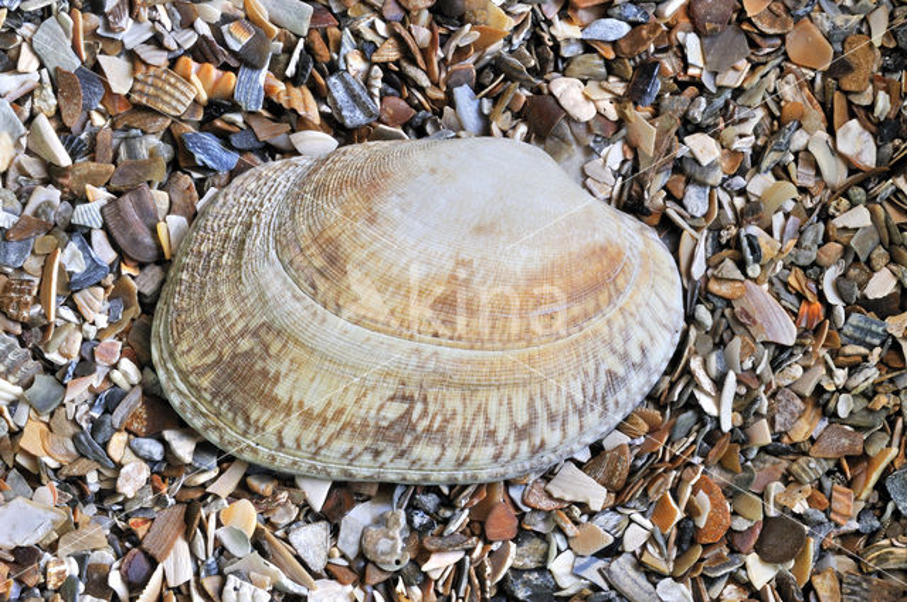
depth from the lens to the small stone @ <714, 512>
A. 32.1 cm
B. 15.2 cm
B

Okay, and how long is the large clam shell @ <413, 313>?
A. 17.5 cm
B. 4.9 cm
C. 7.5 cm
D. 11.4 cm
B

